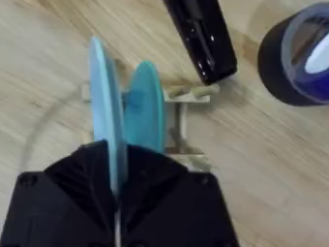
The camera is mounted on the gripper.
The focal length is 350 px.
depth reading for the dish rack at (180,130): 36.1 cm
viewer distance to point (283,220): 38.6 cm
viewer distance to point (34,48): 34.2 cm
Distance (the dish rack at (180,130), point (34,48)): 16.8 cm
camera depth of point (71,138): 34.8 cm
